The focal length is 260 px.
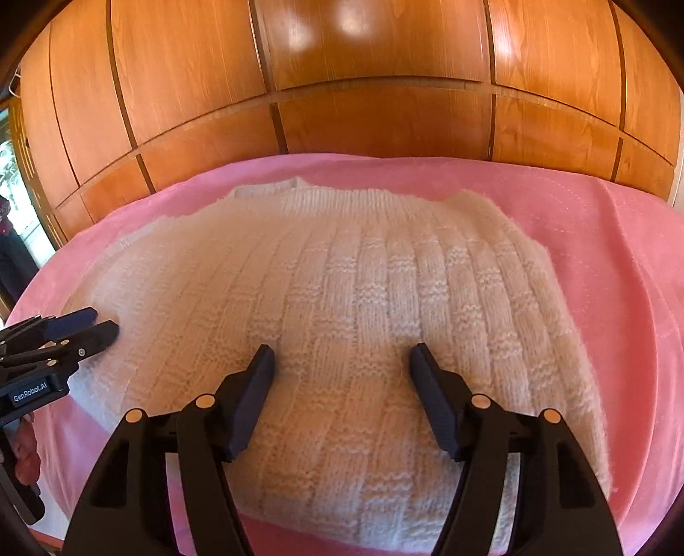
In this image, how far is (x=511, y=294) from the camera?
120 millimetres

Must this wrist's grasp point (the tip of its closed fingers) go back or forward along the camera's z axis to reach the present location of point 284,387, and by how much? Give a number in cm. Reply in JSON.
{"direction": "back", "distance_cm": 2.4}

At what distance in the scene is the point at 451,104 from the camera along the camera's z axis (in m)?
0.361

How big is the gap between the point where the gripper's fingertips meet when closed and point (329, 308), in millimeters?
29

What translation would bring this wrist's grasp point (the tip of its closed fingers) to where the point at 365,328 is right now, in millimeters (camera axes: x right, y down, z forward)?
(11, -19, -8)

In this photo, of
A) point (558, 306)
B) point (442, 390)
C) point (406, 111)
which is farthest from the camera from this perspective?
point (406, 111)

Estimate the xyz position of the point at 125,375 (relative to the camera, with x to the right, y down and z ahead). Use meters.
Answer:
(-0.122, 0.049, 0.109)

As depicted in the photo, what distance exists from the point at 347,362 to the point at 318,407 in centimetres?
2.4

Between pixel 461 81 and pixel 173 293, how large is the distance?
20.77 inches

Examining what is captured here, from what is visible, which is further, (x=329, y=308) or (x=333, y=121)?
(x=333, y=121)

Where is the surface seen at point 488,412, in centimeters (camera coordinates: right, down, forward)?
(4.5, 3.7, 6.5)

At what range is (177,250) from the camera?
197 mm

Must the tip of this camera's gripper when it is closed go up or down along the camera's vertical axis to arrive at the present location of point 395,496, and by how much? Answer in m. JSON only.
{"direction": "down", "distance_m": 0.034}

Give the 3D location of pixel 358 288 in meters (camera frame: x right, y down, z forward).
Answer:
(0.010, -0.001, 0.137)

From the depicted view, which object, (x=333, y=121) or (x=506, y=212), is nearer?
(x=506, y=212)

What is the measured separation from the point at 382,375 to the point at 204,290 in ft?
0.388

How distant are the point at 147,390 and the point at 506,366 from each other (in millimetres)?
173

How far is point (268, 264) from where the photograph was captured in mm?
160

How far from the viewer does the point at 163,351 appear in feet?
0.396

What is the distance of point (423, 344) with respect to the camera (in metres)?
0.105

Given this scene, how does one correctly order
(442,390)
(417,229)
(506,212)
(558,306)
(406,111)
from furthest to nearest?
(406,111) > (506,212) > (417,229) > (558,306) > (442,390)

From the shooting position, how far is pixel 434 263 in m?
0.142

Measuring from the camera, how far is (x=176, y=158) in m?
0.485

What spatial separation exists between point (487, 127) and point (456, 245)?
41.6 cm

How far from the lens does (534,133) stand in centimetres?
34.9

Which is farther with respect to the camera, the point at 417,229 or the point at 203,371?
the point at 417,229

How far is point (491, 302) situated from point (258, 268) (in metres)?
0.135
